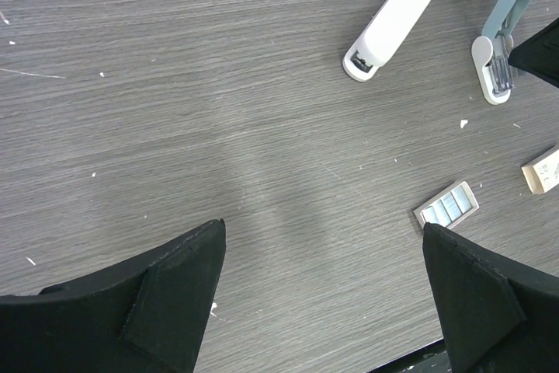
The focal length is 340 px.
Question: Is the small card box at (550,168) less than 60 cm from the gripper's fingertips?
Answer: yes

